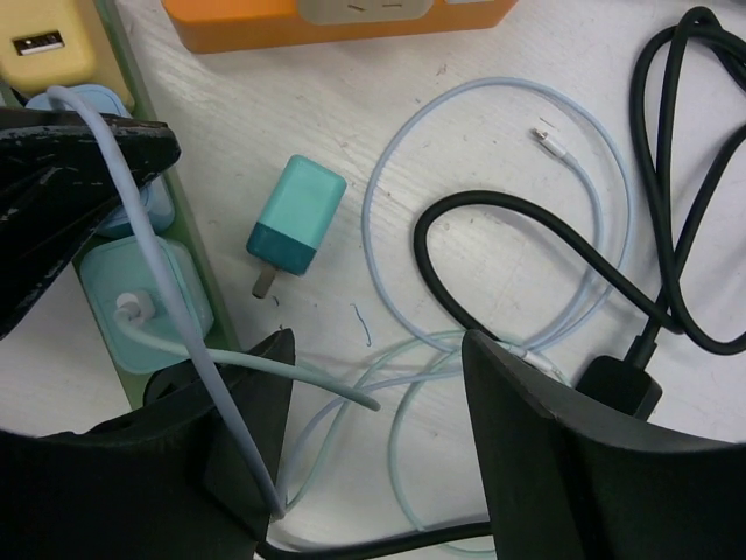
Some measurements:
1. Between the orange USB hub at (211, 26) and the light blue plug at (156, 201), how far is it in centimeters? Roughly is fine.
~8 cm
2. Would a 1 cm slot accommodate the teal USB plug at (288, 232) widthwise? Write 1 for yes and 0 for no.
0
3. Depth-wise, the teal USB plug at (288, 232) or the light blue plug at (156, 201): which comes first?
the light blue plug
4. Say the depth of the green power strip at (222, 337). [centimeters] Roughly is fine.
~21 cm
